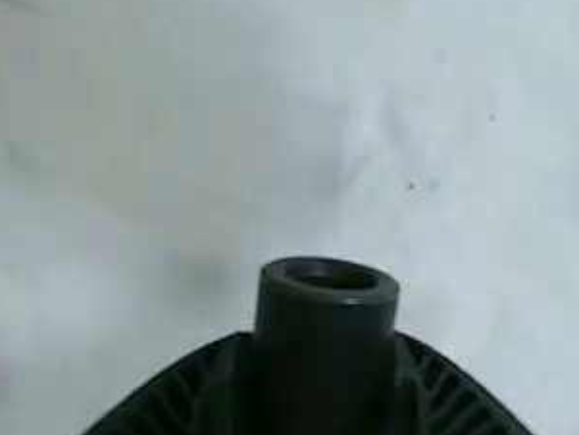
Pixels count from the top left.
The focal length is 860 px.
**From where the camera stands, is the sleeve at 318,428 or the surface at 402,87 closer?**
sleeve at 318,428

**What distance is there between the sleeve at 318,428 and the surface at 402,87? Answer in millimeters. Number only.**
59

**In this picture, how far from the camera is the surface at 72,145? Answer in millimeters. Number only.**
148

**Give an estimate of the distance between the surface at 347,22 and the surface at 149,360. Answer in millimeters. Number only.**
69

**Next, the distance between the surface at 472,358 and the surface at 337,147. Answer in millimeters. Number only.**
46

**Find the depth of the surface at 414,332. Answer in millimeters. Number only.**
155

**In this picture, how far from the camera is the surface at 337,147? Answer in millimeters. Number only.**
147

